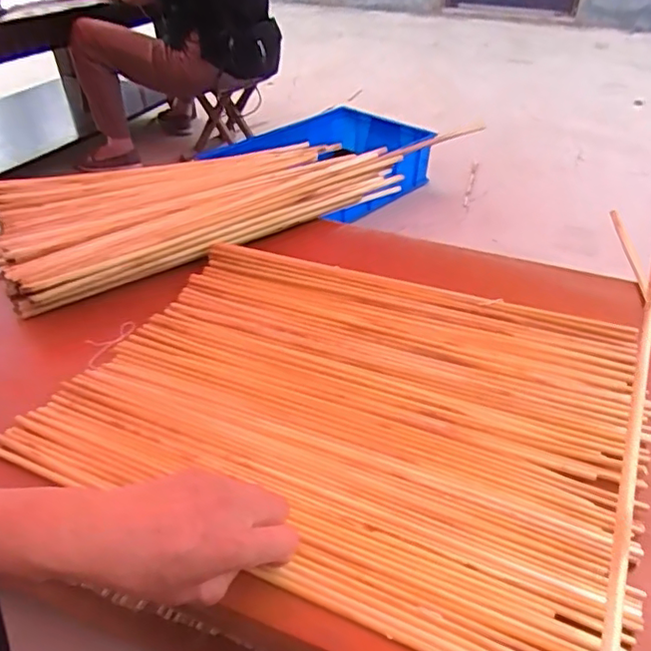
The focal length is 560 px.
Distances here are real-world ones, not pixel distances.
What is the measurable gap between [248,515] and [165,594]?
67mm

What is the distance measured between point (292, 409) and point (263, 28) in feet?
5.678

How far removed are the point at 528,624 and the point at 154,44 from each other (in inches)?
76.15

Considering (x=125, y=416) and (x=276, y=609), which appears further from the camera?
(x=125, y=416)

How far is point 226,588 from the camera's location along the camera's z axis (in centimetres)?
37.8

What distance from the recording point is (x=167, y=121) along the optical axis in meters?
2.455

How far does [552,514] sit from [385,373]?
0.709ft

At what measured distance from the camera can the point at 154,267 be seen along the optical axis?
74.1cm

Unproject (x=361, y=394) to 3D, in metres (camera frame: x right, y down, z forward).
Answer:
(0.036, 0.070, 0.557)

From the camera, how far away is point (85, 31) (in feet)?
5.508

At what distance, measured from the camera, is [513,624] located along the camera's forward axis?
14.15 inches

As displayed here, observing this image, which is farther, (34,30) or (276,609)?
(34,30)

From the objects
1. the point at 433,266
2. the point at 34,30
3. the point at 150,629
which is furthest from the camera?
the point at 34,30

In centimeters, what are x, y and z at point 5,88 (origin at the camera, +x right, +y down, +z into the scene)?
(-125.2, -92.5, 229.8)

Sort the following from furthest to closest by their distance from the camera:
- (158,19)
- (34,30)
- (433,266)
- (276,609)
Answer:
(158,19) → (34,30) → (433,266) → (276,609)

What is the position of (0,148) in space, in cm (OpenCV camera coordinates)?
(-114.5, -62.2, 205.6)

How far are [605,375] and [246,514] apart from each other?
405mm

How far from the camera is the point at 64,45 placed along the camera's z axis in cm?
172.6

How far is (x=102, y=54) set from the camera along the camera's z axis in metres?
1.766

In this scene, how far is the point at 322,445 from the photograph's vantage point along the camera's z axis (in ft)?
1.644

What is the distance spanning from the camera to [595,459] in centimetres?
47.8

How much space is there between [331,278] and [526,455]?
1.079 ft

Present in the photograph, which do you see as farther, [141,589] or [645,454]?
[645,454]
